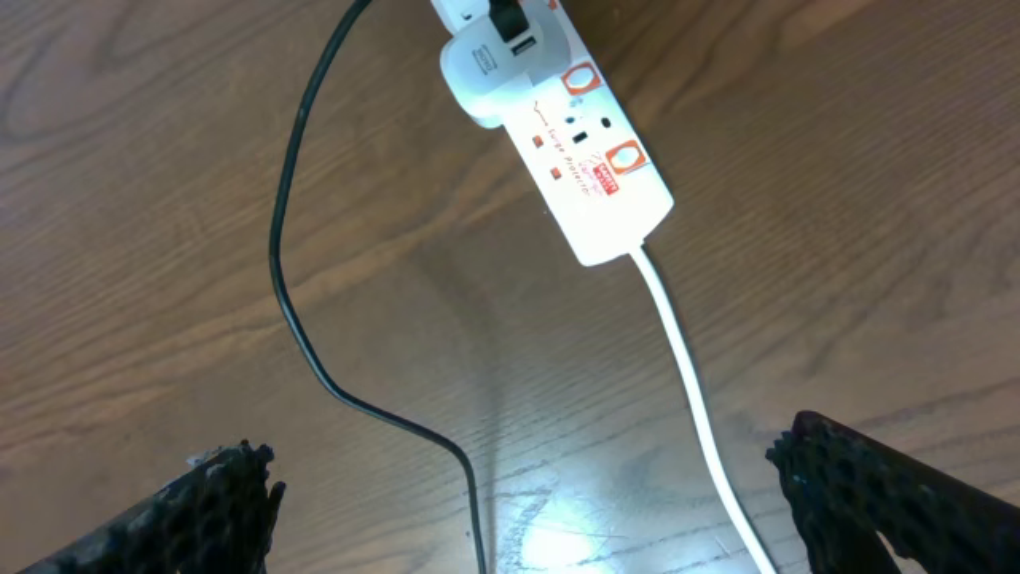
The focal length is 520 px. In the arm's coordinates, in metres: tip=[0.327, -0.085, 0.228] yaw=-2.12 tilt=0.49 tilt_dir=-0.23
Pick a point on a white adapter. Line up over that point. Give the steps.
White adapter: at (529, 86)
Going straight down, the gripper lands at: (568, 352)
Offset right in the image: about -0.017 m
Offset up in the image: about 0.147 m
Image right, in the arm's axes = (cos(yaw), sin(yaw)) = (cos(-2.12), sin(-2.12)) = (-0.522, -0.853)
Image up, in the arm's axes = (-sin(yaw), cos(yaw)) = (0.853, -0.522)
Move = offset right * image right + offset up * image up = -0.017 * (-0.522, -0.853) + 0.147 * (0.853, -0.522) = (0.134, -0.062) m
Target = tip + move = (0.327, -0.085) + (0.134, -0.062) = (0.461, -0.147) m
Distance to move = sqrt(0.134^2 + (-0.062)^2) = 0.148 m
Lined up to begin with (within 0.02 m)? 0.148 >= 0.02, so no
